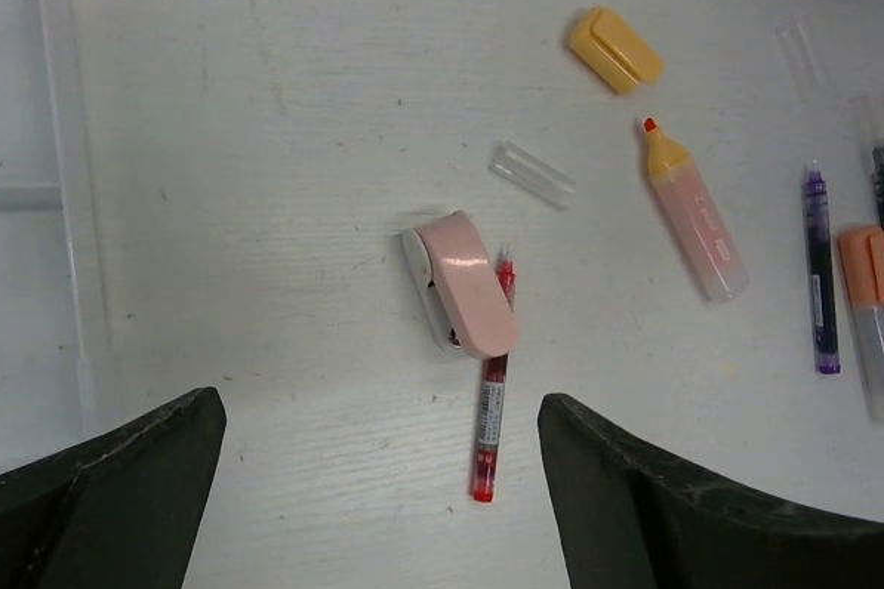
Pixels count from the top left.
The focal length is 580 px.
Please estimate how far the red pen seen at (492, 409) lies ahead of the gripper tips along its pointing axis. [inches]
2.7
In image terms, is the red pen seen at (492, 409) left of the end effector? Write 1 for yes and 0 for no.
0
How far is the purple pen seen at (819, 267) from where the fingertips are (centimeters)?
30.5
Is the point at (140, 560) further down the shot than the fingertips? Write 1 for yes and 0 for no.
1
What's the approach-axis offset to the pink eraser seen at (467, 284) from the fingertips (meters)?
0.088
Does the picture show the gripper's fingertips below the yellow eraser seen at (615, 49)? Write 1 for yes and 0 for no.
1
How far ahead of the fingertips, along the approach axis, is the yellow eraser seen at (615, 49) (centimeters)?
20.0
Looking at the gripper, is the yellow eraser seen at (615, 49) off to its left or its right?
right
